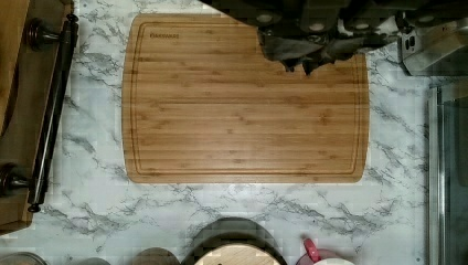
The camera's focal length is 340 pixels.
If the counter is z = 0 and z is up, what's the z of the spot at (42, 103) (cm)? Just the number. 6.3
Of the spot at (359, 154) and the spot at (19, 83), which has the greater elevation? spot at (19, 83)
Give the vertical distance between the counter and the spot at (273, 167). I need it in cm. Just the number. 2.2
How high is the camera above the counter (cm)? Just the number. 59.7
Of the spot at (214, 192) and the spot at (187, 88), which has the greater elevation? spot at (187, 88)
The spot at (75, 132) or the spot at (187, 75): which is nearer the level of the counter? spot at (75, 132)
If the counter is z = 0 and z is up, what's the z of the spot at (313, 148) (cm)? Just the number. 2.1
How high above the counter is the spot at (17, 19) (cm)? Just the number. 13.2
